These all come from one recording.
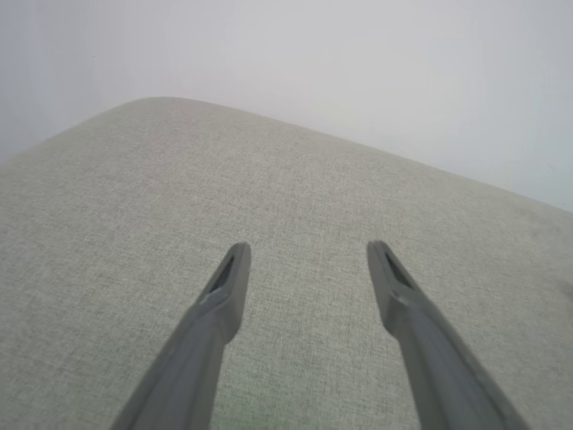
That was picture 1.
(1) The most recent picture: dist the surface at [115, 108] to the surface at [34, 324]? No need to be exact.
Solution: 0.32 m
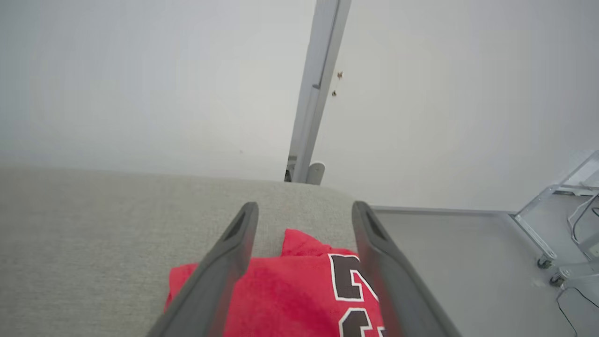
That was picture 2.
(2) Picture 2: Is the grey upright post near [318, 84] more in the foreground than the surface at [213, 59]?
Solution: no
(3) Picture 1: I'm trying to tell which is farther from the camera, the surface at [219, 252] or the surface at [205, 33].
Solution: the surface at [205, 33]
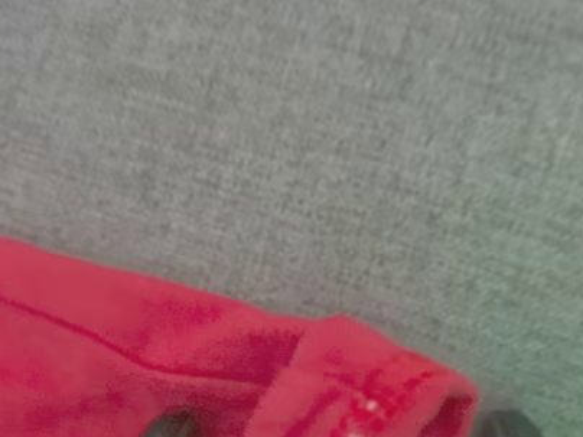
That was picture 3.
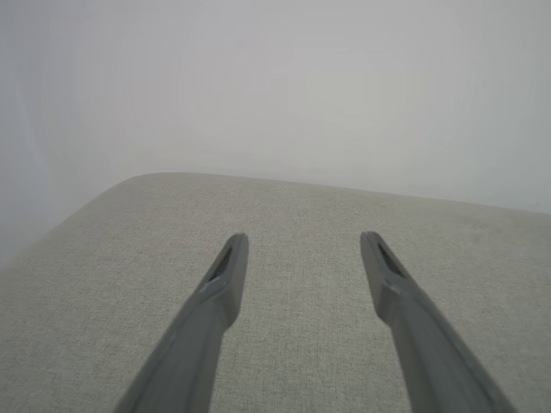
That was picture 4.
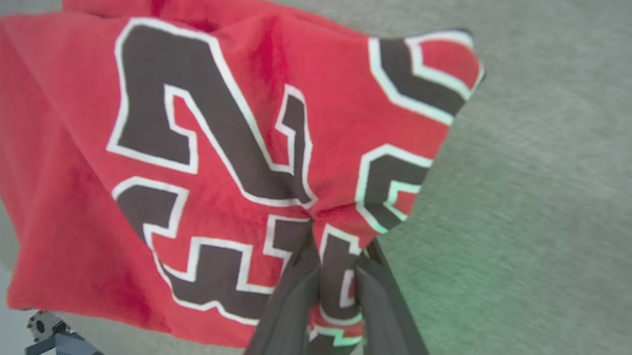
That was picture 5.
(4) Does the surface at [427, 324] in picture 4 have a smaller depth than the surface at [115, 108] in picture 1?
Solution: yes
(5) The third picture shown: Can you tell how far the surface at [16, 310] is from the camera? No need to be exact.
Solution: 0.10 m
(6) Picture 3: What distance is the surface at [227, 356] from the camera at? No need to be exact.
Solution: 0.09 m
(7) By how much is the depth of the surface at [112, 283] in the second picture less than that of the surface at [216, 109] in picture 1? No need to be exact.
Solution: 0.22 m
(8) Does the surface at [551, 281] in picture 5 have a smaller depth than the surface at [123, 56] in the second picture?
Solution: yes
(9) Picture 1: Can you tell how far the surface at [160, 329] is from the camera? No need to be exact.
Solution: 0.17 m
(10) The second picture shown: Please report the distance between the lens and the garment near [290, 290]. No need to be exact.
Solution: 0.22 m
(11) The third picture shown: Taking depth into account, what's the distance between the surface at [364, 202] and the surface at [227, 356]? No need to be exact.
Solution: 0.03 m
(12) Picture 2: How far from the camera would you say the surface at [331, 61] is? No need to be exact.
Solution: 0.49 m
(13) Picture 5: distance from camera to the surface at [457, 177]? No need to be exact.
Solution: 0.12 m
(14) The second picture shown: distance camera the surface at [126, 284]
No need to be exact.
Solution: 0.22 m
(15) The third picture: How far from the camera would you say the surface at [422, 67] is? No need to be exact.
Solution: 0.10 m
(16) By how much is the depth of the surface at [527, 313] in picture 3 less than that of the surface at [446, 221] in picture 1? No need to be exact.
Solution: 0.20 m
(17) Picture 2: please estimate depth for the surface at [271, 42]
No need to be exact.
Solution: 0.39 m
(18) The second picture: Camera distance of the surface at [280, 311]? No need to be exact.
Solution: 0.21 m
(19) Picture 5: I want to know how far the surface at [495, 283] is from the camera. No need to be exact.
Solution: 0.12 m
